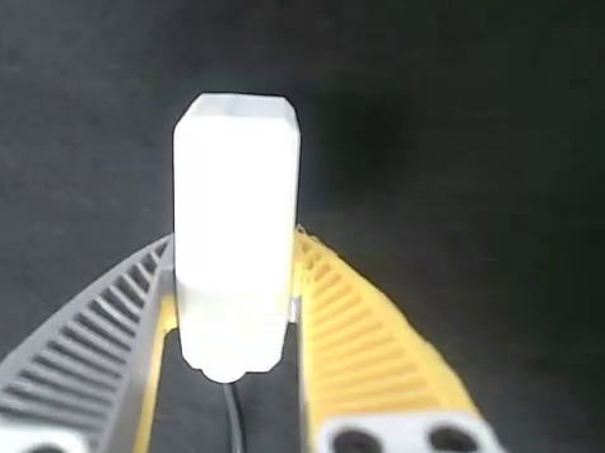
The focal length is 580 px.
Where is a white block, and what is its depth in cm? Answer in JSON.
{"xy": [236, 141], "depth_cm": 9.9}
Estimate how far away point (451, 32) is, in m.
0.122
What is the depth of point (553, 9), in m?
0.119
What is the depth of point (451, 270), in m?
0.138
